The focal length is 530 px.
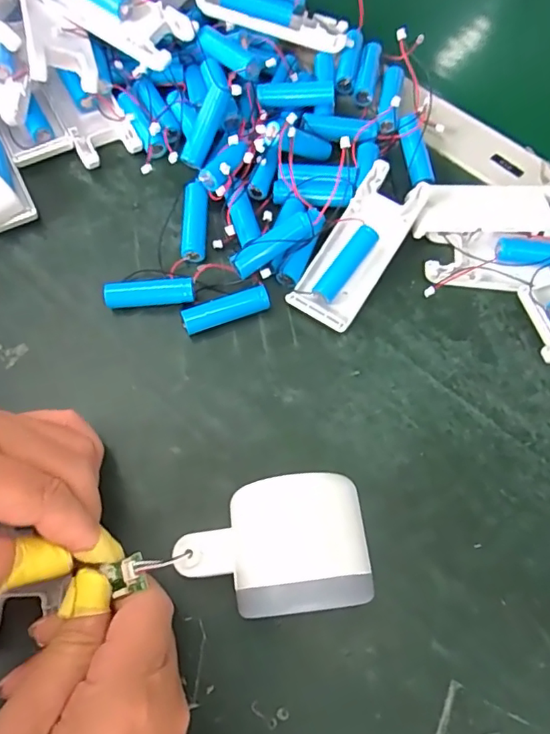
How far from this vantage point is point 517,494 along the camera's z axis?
280mm

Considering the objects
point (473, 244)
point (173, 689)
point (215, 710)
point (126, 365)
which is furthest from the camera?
point (473, 244)

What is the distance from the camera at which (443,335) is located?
315 millimetres

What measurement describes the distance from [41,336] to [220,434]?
117 millimetres

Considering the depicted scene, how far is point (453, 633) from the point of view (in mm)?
253

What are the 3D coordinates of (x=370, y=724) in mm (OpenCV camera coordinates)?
(44, 163, 238)

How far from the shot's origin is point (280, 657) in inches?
9.70

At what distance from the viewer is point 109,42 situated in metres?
0.357

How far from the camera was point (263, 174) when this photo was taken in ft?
1.099

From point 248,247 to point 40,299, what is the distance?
0.408 ft

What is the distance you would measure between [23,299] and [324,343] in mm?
176

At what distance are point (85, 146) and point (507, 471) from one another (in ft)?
1.063

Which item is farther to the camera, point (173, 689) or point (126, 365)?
point (126, 365)

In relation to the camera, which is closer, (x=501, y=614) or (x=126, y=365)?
(x=501, y=614)

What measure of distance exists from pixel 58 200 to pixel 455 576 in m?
0.323

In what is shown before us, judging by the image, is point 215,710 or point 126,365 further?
point 126,365

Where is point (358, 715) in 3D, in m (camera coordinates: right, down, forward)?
(0.038, 0.159, 0.239)

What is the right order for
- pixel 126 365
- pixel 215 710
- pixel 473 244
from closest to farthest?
pixel 215 710 → pixel 126 365 → pixel 473 244

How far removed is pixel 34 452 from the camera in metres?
0.220

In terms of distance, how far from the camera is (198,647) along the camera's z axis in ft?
0.808

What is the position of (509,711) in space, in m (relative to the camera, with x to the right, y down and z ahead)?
(0.108, 0.159, 0.240)

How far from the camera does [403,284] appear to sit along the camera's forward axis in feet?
1.070

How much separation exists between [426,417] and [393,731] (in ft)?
0.500
